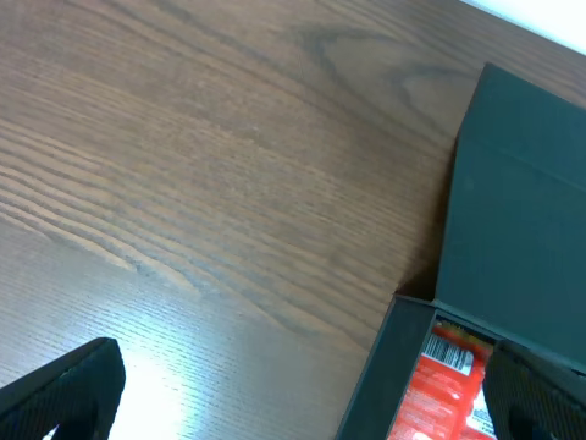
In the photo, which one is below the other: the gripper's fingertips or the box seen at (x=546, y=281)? the gripper's fingertips
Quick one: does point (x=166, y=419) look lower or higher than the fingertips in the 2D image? lower
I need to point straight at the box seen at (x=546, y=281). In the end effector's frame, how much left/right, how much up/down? right 7.8 inches, down 4.4 inches
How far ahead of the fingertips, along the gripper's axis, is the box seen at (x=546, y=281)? 7.6 inches
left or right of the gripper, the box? right
